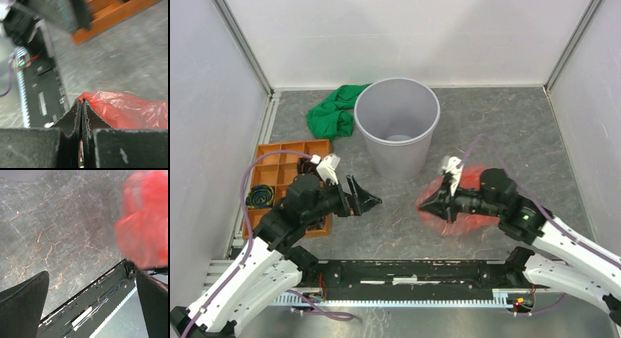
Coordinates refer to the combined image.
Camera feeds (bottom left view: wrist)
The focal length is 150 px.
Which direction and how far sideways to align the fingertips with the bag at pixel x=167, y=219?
Right by 10.9 centimeters.
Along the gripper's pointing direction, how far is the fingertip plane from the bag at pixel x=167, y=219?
9.7 centimeters.
